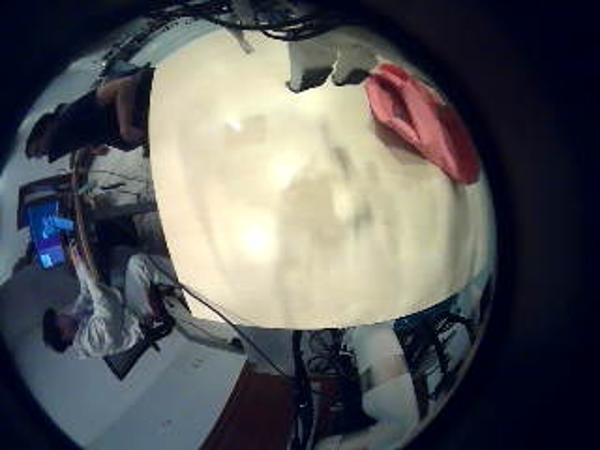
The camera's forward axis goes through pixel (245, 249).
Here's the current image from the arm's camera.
- what is distance of the spot at (x=216, y=287) to the camera
In centimetres, please. Answer in JSON.
- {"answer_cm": 27.4}
- Where along the depth axis is the spot at (x=314, y=259), counting from the camera, in centimetres? Answer in JSON.
- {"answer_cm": 19.4}
- If I'm looking through this camera, how far away is the spot at (x=182, y=171), in centimetres? Answer in JSON.
- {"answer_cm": 22.2}
